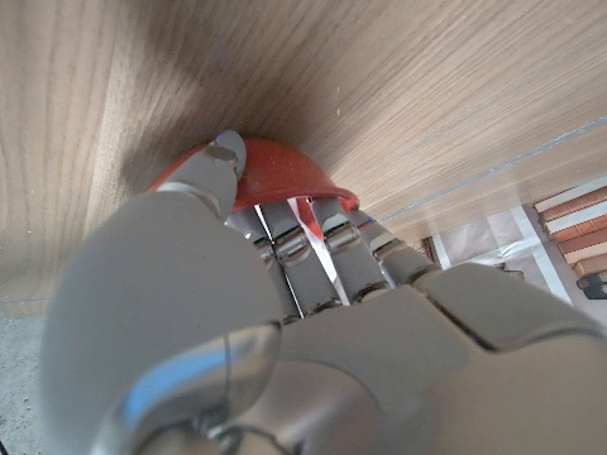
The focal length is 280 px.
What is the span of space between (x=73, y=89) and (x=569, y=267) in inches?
24.97

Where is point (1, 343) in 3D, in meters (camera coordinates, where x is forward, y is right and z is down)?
(0.506, -0.577, 0.203)

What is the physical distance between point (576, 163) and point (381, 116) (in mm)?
334

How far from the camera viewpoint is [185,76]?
0.12 meters

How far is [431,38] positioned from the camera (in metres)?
0.13

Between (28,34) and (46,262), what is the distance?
0.809 feet

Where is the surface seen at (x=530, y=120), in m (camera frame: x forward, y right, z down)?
(0.231, 0.175, -0.076)

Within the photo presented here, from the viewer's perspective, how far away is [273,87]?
0.14 m

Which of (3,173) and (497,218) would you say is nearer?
(3,173)

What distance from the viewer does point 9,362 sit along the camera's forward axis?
0.51 meters

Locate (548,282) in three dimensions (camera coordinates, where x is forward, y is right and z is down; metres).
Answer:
(0.489, 0.401, 0.084)

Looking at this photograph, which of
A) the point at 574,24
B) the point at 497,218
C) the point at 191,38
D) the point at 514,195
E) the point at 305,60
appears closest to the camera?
the point at 191,38

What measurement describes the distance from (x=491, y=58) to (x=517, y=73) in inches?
1.21

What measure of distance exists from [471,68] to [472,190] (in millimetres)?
242

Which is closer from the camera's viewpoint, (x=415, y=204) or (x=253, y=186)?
(x=253, y=186)

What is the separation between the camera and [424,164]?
0.853 feet

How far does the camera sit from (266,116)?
151mm

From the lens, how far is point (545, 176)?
37.8 cm

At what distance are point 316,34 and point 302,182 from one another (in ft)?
0.18

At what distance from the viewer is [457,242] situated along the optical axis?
59.2 cm

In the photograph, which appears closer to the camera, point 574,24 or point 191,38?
point 191,38

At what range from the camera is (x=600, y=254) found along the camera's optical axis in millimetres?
446

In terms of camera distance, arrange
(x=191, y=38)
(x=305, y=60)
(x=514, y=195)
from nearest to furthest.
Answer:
(x=191, y=38) → (x=305, y=60) → (x=514, y=195)
